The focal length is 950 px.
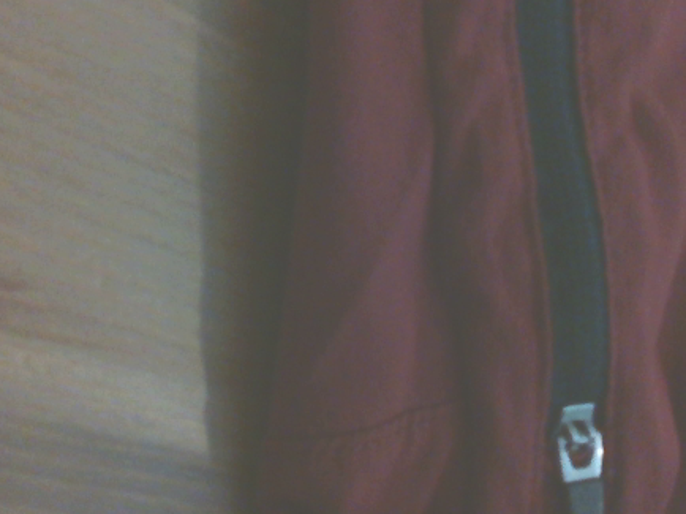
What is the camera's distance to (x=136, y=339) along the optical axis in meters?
0.125

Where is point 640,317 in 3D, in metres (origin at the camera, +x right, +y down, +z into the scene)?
(0.044, 0.009, 0.143)

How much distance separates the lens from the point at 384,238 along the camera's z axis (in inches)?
5.02

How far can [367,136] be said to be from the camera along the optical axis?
5.00 inches

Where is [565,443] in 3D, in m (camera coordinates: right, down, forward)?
(0.031, 0.026, 0.135)

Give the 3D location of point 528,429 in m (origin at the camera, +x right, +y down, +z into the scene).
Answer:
(0.026, 0.024, 0.133)

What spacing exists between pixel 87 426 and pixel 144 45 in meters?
0.050

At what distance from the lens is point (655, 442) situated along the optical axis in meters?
0.145

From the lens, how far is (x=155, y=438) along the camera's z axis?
127 mm

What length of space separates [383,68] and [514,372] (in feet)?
0.148

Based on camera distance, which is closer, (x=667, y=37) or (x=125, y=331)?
(x=125, y=331)

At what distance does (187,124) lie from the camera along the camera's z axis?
0.128m

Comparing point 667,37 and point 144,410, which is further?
point 667,37

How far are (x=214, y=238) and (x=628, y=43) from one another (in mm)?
71

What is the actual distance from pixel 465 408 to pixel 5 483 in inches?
2.36

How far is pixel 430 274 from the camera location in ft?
0.429

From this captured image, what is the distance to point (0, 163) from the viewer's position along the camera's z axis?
11.4cm

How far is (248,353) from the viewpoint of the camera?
0.445 feet

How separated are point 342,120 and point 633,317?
0.172 ft
